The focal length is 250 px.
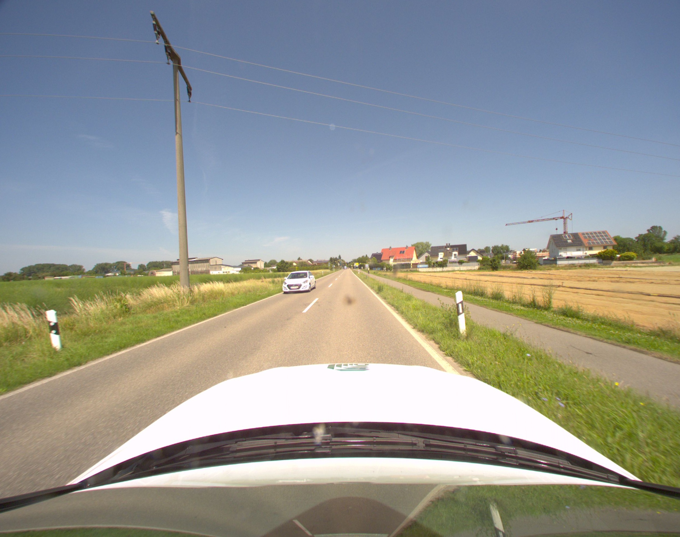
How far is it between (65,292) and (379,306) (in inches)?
540

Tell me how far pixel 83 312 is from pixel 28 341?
2337 mm

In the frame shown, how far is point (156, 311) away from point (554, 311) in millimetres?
15322

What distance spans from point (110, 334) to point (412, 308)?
335 inches

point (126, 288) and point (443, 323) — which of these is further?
point (126, 288)

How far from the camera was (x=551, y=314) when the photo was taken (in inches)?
356

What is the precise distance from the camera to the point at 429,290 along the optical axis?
19611 mm

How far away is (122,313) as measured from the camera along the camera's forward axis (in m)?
9.22

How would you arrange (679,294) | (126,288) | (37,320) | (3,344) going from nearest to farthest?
1. (3,344)
2. (37,320)
3. (126,288)
4. (679,294)

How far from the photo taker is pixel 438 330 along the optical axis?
5.51 m

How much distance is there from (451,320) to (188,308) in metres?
9.92

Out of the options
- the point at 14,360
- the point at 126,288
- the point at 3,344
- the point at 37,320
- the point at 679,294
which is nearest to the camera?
the point at 14,360

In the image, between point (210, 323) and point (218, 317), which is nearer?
point (210, 323)

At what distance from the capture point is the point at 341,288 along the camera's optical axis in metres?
19.1

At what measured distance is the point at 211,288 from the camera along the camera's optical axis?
44.7ft

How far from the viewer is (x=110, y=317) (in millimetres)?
9017

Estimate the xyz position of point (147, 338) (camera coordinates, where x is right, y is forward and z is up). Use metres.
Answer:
(-4.75, 6.14, -1.71)

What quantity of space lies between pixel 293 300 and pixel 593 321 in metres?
11.3

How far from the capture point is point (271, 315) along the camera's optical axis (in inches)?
333

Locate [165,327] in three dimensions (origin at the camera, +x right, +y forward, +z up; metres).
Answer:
(-4.98, 7.08, -1.67)

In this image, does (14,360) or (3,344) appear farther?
(3,344)

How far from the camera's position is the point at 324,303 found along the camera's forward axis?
10938 mm

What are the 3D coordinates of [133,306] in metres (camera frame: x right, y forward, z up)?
(-8.55, 10.32, -1.60)
